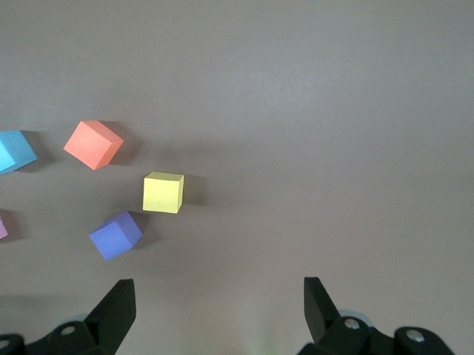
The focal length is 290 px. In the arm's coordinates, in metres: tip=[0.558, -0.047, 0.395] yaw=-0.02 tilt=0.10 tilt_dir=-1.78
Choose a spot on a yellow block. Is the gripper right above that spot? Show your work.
Yellow block: at (164, 188)
Going straight down, the gripper lands at: (234, 165)
Error right in the picture ≈ -0.124 m
Error up in the picture ≈ -0.029 m
Picture right, in the arm's axes = (cos(yaw), sin(yaw)) = (cos(-0.02), sin(-0.02)) = (1.000, -0.020)
Picture up, in the arm's axes = (-sin(yaw), cos(yaw)) = (0.020, 1.000)
Move = error right × picture right + error up × picture up = -0.124 × (1.000, -0.020) + (-0.029) × (0.020, 1.000) = (-0.125, -0.027) m
Goal = tip + move = (0.558, -0.047) + (-0.125, -0.027) = (0.433, -0.074) m
Distance to move = √((-0.125)² + (-0.027)²) = 0.128 m
Lined up (within 0.02 m)? 0.128 ≥ 0.02, so no
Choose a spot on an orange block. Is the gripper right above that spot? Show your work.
Orange block: at (92, 143)
Going straight down, the gripper lands at: (234, 165)
Error right in the picture ≈ -0.243 m
Error up in the picture ≈ 0.050 m
Picture right, in the arm's axes = (cos(yaw), sin(yaw)) = (cos(-0.02), sin(-0.02)) = (1.000, -0.020)
Picture up, in the arm's axes = (-sin(yaw), cos(yaw)) = (0.020, 1.000)
Move = error right × picture right + error up × picture up = -0.243 × (1.000, -0.020) + 0.050 × (0.020, 1.000) = (-0.242, 0.055) m
Goal = tip + move = (0.558, -0.047) + (-0.242, 0.055) = (0.316, 0.008) m
Distance to move = √((-0.242)² + 0.055²) = 0.248 m
Lined up (within 0.02 m)? 0.248 ≥ 0.02, so no
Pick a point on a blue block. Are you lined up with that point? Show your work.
Blue block: at (117, 236)
Going straight down, the gripper lands at: (234, 165)
Error right in the picture ≈ -0.218 m
Error up in the picture ≈ -0.120 m
Picture right, in the arm's axes = (cos(yaw), sin(yaw)) = (cos(-0.02), sin(-0.02)) = (1.000, -0.020)
Picture up, in the arm's axes = (-sin(yaw), cos(yaw)) = (0.020, 1.000)
Move = error right × picture right + error up × picture up = -0.218 × (1.000, -0.020) + (-0.120) × (0.020, 1.000) = (-0.220, -0.116) m
Goal = tip + move = (0.558, -0.047) + (-0.220, -0.116) = (0.338, -0.163) m
Distance to move = √((-0.220)² + (-0.116)²) = 0.249 m
Lined up (within 0.02 m)? 0.249 ≥ 0.02, so no
